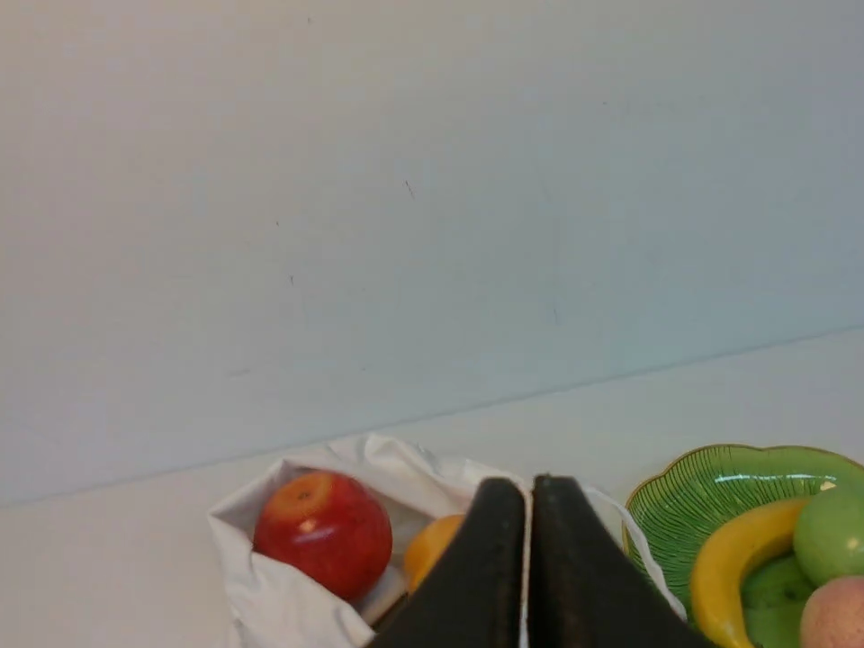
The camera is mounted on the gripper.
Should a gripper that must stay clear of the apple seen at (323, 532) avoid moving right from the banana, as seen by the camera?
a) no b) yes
a)
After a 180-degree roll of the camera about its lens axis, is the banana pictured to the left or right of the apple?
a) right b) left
b)
